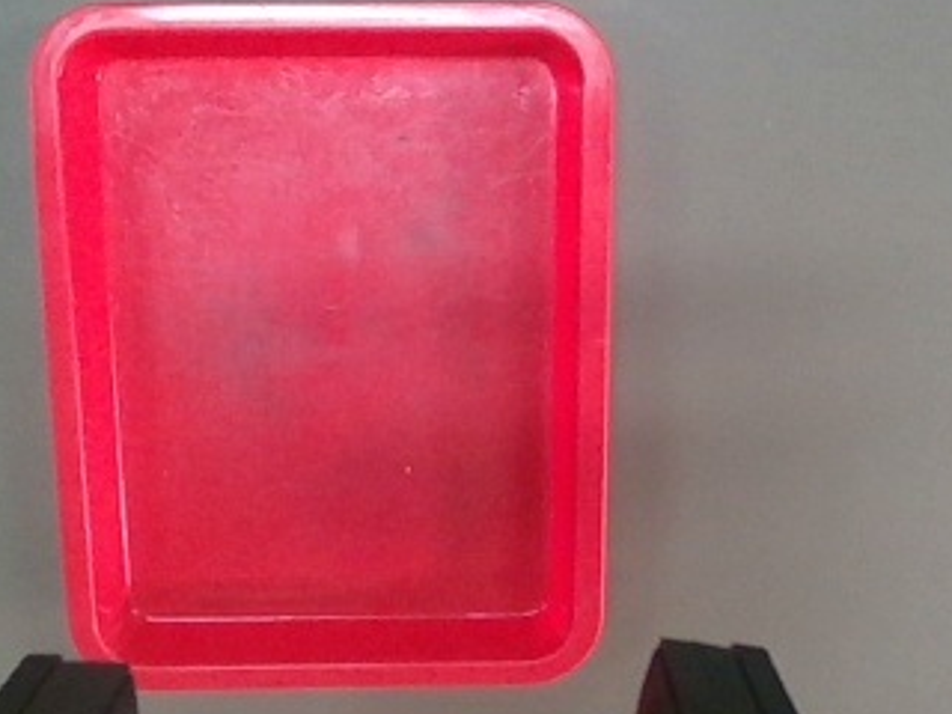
The physical width of the red tray comes out to 263 millimeters.
